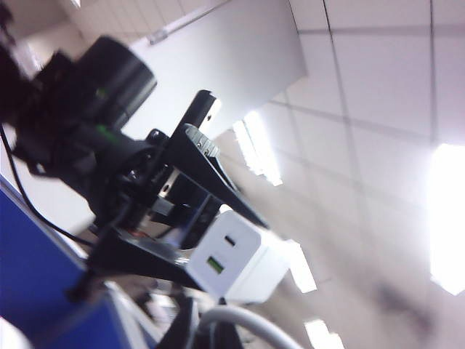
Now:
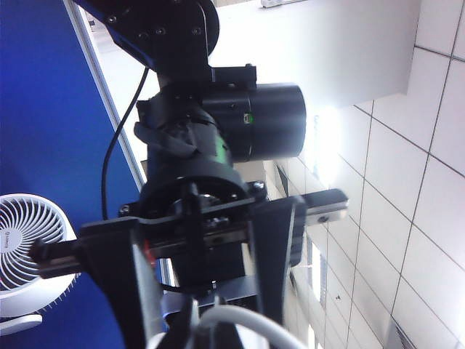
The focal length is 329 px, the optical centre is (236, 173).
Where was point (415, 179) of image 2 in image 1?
[346, 145]
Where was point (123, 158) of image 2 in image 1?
[43, 233]
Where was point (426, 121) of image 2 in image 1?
[333, 92]
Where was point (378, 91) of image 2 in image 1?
[283, 82]
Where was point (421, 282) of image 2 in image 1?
[390, 233]
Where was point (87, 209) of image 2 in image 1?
[27, 298]
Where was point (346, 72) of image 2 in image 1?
[249, 74]
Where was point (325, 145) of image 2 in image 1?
[262, 145]
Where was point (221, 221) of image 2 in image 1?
moved
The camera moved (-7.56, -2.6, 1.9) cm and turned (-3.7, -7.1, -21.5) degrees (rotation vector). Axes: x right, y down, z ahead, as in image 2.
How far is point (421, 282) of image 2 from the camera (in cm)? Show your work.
Match in image 1: (390, 233)
Lens distortion: small
With the camera's turn undone = (390, 233) rotated by (3.7, 7.1, 21.5) degrees = (408, 277)
Parallax in x = 408 - 421 = -13 px
Pixels from centre = 408 - 236 = 172 px
Depth = (focal length * move right - pixels from centre * move ahead) / parallax = (329 * (-7.56) - 172 * 1.9) / (-13) = (-2487.24 - 326.8) / (-13) = -2814.04 / (-13) = 216.5 cm
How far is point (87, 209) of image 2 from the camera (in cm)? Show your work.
Match in image 1: (27, 298)
Lens distortion: small
With the camera's turn undone = (27, 298) rotated by (3.7, 7.1, 21.5) degrees = (58, 197)
Parallax in x = 58 - 87 = -29 px
Pixels from centre = 58 - 236 = -178 px
Depth = (focal length * move right - pixels from centre * move ahead) / parallax = (329 * (-7.56) - (-178) * 1.9) / (-29) = (-2487.24 - (-338.2)) / (-29) = -2149.04 / (-29) = 74.1 cm
